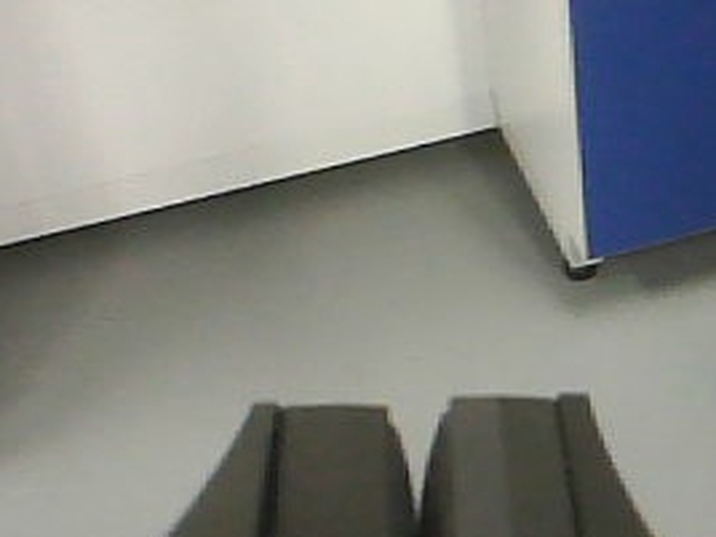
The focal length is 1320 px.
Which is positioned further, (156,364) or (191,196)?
(191,196)

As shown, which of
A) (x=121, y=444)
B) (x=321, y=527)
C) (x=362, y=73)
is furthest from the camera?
(x=362, y=73)

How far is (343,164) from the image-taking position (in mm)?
1634

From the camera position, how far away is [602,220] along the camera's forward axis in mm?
1311

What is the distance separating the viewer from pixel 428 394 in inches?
52.71

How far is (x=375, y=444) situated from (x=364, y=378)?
1.259 meters

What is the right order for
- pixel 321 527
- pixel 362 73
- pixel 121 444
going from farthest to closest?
1. pixel 362 73
2. pixel 121 444
3. pixel 321 527

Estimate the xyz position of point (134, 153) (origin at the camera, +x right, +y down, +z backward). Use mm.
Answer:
(-262, -136, -1566)

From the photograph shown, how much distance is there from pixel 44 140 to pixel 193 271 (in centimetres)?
22.8

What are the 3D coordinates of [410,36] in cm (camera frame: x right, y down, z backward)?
(6.1, -27.2, -153.3)

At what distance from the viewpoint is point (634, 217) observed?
1316mm

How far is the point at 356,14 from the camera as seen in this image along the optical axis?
1501 mm

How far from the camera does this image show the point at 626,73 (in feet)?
3.943

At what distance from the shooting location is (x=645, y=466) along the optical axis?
4.015ft

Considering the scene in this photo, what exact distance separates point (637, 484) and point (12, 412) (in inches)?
25.47

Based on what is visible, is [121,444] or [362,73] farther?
[362,73]

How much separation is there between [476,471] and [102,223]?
5.147 ft

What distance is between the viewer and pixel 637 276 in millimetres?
1416

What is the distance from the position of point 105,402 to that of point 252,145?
1.198 ft

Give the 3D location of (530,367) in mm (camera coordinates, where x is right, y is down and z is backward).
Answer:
(175, 100, -1340)

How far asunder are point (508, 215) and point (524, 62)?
21.8cm

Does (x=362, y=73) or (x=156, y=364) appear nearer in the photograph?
(x=156, y=364)

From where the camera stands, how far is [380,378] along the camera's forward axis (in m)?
1.365
